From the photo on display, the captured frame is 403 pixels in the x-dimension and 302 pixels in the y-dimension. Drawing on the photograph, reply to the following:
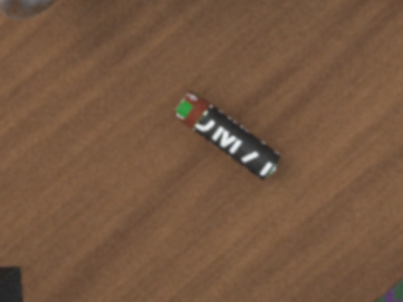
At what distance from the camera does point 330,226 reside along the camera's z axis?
272 millimetres

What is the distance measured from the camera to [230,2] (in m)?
0.266

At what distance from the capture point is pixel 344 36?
0.262m

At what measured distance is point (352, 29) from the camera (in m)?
0.261

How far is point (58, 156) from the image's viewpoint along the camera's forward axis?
0.926 feet
